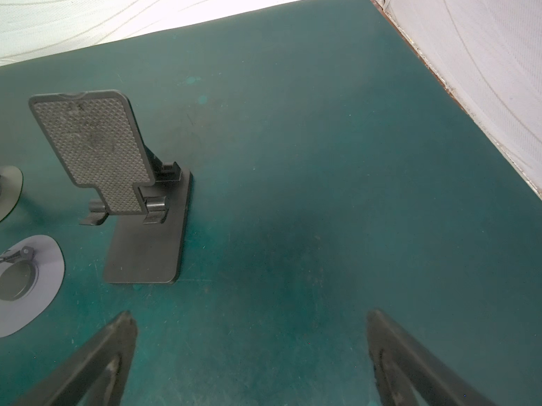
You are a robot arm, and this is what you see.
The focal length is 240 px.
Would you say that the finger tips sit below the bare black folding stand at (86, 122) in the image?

Yes.

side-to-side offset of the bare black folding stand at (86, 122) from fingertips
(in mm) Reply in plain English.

The off-center distance of the bare black folding stand at (86, 122) from the gripper centerline is 108 mm to the left.

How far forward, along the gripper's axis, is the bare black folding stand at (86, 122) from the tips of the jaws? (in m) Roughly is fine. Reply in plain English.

Counting only the direction the gripper points, the bare black folding stand at (86, 122) is ahead of the jaw tips by 0.10 m.

